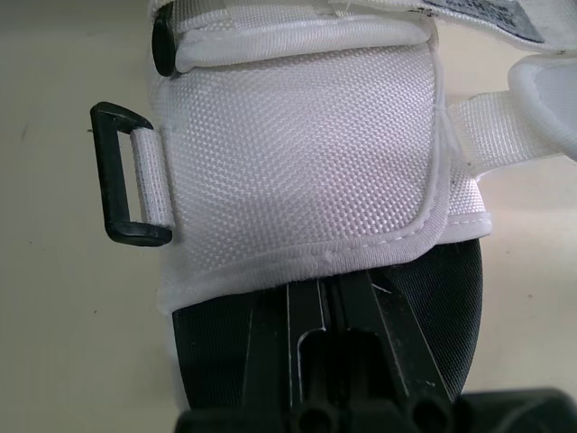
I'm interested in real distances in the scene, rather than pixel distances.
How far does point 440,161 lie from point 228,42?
0.200ft

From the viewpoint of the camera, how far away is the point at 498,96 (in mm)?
99

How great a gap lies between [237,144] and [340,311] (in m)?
0.045

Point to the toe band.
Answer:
[297, 153]

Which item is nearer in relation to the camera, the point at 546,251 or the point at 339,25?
the point at 339,25

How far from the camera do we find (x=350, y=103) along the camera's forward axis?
87 millimetres

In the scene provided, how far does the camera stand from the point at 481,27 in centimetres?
10.1

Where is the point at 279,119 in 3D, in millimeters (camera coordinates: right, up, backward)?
(-3, 24, -84)

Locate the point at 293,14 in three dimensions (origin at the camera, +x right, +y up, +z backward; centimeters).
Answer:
(0.1, 5.0, -8.6)

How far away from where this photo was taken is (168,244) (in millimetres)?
87

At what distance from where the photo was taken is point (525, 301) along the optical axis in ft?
0.539

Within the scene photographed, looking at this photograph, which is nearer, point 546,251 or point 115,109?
point 115,109

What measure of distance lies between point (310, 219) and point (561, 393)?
0.052 metres

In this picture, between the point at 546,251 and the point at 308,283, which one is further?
the point at 546,251

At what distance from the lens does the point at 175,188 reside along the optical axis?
8.7cm

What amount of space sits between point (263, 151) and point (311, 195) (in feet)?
0.052

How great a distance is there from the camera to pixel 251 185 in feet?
0.262

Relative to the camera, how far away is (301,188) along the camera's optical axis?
0.078 metres
